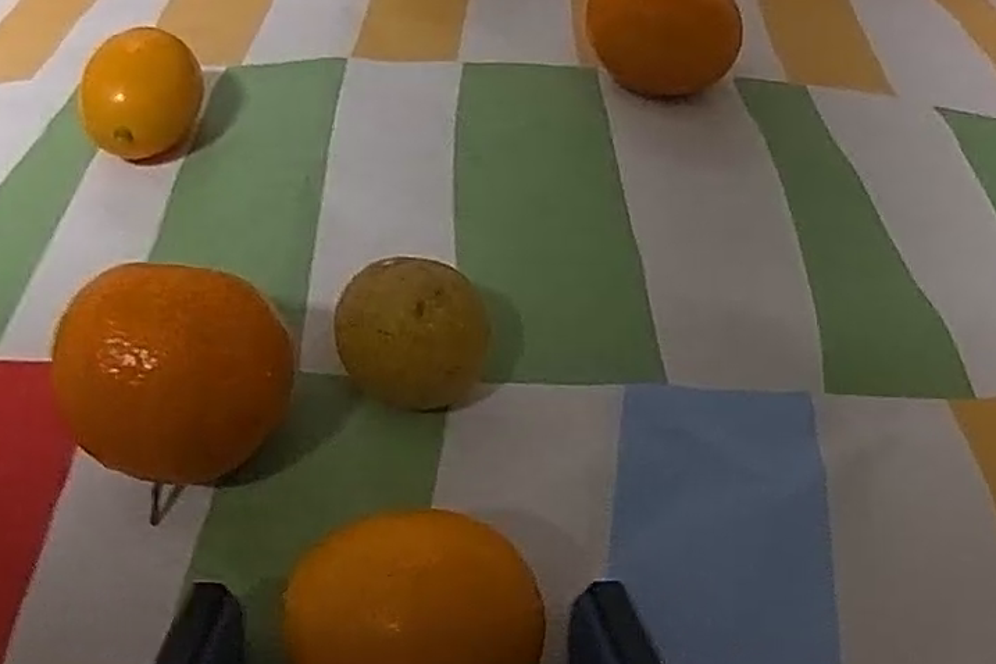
Q1. If the yellow-green fruit at pixel [411, 328] is tapped gently on its right side as the camera sees it, so it shifts a bit, are the larger orange fruit at pixel [172, 366] and the yellow-green fruit at pixel [411, 328] further apart or closer together afterwards?
A1. Closer together

Q2. Which direction, left or right as seen in the image, should the yellow-green fruit at pixel [411, 328] be nudged to get it farther from the larger orange fruit at pixel [172, 366]?
A2. Right

Q3. When a scanner sweeps this picture from top to bottom, does it reach the larger orange fruit at pixel [172, 366] later than the yellow fruit at pixel [142, 78]?
A3. Yes

Q4. In the OpenGL convention, where the camera looks down the negative z axis, which object has the more negative z value, the larger orange fruit at pixel [172, 366] or the yellow fruit at pixel [142, 78]?
A4. The yellow fruit

Q5. If this were one lens of a stereo pair, which would show the smaller disparity between left and right images: the yellow fruit at pixel [142, 78] or the larger orange fruit at pixel [172, 366]?
A5. The yellow fruit

Q6. If a marble started at the yellow fruit at pixel [142, 78] and rolled straight toward the right edge of the photo, would it cross the photo's centre line?
A6. Yes

